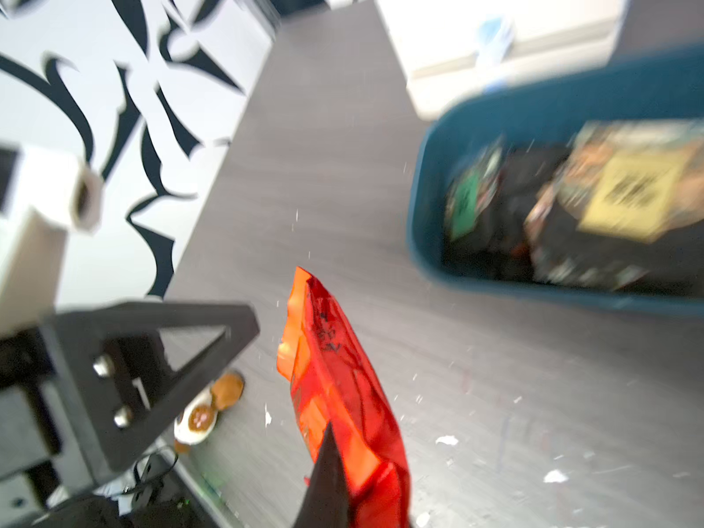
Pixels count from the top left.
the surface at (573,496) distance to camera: 19.4 cm
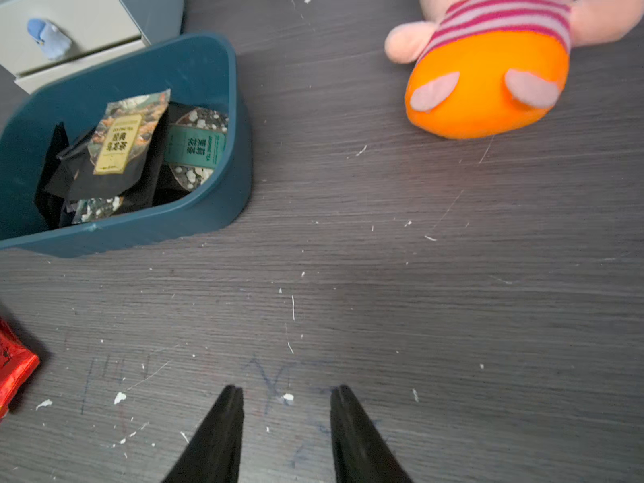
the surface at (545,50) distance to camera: 16.2 cm
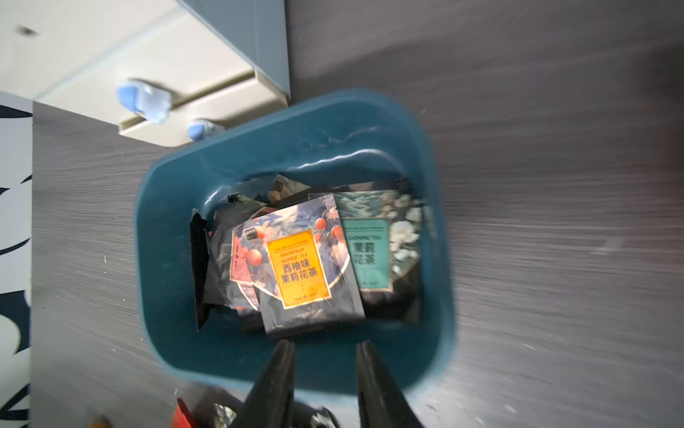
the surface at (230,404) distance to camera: 25.5 cm
